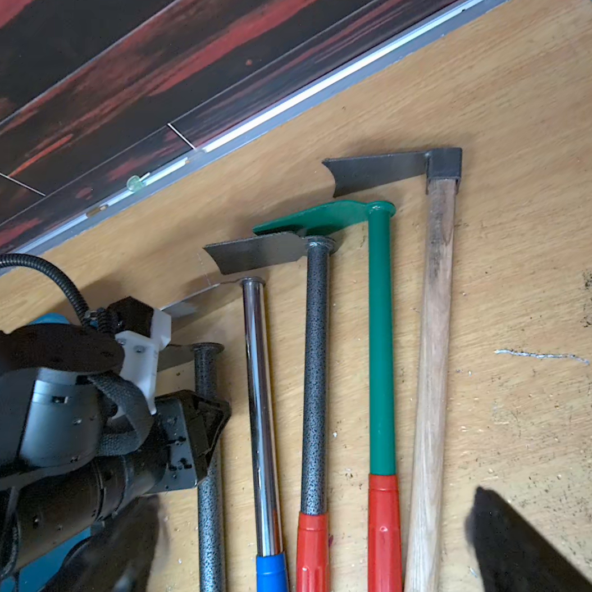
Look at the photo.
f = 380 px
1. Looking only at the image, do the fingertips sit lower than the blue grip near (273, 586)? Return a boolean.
False.
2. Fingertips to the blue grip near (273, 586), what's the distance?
Approximately 27.4 cm.
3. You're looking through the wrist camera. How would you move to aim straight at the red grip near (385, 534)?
Right by 6.1 cm and down by 19.3 cm.
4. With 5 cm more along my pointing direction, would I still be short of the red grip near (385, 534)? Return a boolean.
True
